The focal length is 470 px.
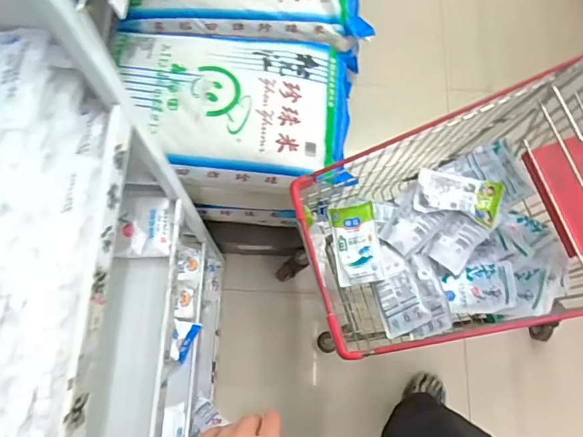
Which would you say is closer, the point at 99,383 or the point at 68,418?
the point at 68,418

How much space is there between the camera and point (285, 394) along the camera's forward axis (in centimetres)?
141.9

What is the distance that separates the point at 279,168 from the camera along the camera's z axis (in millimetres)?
1003

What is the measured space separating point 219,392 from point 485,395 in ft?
2.659

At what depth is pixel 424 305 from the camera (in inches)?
39.86

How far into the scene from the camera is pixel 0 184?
40.9cm

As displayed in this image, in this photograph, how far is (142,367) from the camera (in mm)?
793

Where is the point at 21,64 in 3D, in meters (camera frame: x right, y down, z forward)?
(-0.254, -0.145, 0.437)

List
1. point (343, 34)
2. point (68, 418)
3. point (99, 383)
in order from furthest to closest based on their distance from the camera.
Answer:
point (343, 34) > point (99, 383) > point (68, 418)

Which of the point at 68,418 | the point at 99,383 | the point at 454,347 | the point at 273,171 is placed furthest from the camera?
the point at 454,347

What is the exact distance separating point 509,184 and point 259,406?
0.947 m

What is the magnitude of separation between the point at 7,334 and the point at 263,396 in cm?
111.6

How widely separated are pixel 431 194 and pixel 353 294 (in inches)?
11.56

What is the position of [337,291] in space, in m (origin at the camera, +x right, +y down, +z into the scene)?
(0.108, 0.170, 1.086)

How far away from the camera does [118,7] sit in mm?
735

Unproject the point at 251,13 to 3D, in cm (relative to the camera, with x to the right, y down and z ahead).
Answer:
(-9.8, -49.7, 112.8)

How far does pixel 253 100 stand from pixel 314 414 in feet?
3.058

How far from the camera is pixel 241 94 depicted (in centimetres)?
102.9

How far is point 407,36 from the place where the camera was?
1.938 metres

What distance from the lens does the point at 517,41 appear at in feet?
5.808

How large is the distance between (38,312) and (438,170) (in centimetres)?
92.3

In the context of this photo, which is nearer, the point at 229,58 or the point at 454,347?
the point at 229,58

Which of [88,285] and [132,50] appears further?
[132,50]
